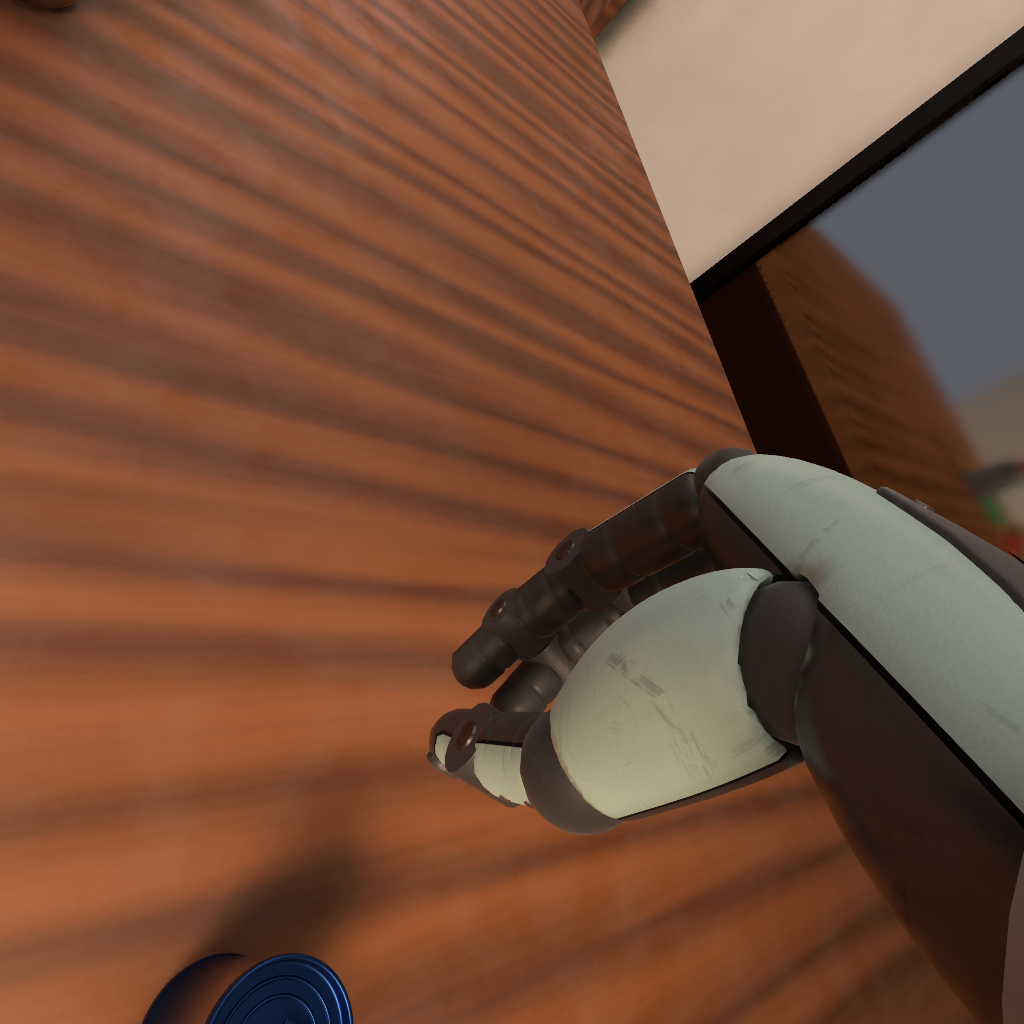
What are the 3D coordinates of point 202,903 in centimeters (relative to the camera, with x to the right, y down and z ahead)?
(-10.3, 13.1, 22.3)

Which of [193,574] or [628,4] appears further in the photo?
[628,4]

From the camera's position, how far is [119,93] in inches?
13.71

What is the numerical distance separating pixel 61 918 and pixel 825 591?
0.781 ft

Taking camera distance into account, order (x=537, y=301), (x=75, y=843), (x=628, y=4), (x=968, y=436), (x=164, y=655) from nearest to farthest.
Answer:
1. (x=75, y=843)
2. (x=164, y=655)
3. (x=537, y=301)
4. (x=968, y=436)
5. (x=628, y=4)

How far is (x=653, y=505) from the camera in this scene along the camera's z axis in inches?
5.00

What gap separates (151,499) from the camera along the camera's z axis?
269 mm

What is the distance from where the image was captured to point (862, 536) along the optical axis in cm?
7.5

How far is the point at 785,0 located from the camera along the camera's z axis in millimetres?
1113

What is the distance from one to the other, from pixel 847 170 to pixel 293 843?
103.8 cm

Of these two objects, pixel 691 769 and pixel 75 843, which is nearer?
pixel 691 769

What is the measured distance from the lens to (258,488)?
11.96 inches

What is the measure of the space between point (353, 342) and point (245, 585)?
0.167 metres

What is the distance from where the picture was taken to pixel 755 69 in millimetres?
1139

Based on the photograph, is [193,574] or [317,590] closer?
[193,574]

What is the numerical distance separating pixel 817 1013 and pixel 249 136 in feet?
2.071

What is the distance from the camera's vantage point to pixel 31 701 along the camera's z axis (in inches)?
8.49

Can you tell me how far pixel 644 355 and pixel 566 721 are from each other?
0.596m

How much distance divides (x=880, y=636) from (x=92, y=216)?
364 millimetres

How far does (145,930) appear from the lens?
0.690ft

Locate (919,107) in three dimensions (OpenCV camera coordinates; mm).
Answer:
(520, -516, 854)

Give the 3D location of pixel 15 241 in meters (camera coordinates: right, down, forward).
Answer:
(-0.206, -0.112, 0.277)

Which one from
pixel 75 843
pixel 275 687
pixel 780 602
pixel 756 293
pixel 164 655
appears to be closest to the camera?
pixel 780 602
